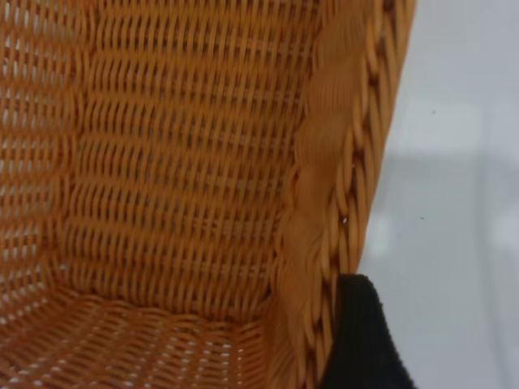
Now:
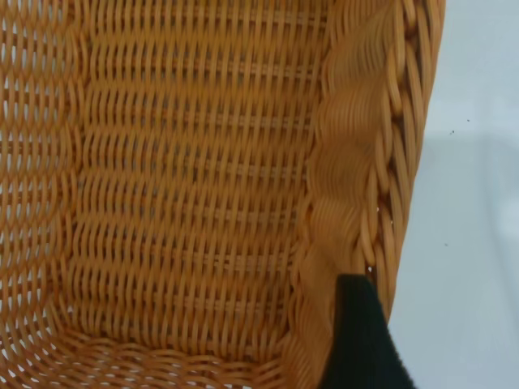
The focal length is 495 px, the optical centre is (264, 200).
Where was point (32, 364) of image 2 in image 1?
[22, 314]
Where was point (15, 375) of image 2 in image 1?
[5, 322]
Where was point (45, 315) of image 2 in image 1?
[38, 270]
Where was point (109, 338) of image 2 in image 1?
[98, 295]
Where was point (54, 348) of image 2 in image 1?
[45, 301]
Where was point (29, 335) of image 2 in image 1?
[22, 288]
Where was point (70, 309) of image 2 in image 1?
[62, 267]
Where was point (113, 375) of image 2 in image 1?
[99, 328]
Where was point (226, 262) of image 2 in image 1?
[214, 226]
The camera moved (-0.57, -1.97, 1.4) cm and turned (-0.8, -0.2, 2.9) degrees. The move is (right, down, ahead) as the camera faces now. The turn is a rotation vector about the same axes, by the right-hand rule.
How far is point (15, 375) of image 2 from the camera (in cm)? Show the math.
Same point in image 1: (5, 322)
Lens distortion: small
With the camera's turn undone = (5, 322) rotated by (0.8, 0.2, -2.9) degrees = (14, 327)
Disparity in y = 327 − 375 = -48 px
Pixels from centre = 327 − 200 = 127 px
Depth = (focal length × move down − pixels from centre × move ahead) / disparity = (495 × (-1.97) − 127 × 1.4) / (-48) = (-975.15 − 177.8) / (-48) = -1152.95 / (-48) = 24.0 cm
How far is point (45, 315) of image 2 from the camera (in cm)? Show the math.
Same point in image 1: (38, 270)
Lens distortion: small
With the camera's turn undone = (38, 270) rotated by (0.8, 0.2, -2.9) degrees = (44, 274)
Disparity in y = 274 − 315 = -41 px
Pixels from centre = 274 − 200 = 74 px
Depth = (focal length × move down − pixels from centre × move ahead) / disparity = (495 × (-1.97) − 74 × 1.4) / (-41) = (-975.15 − 103.6) / (-41) = -1078.75 / (-41) = 26.3 cm
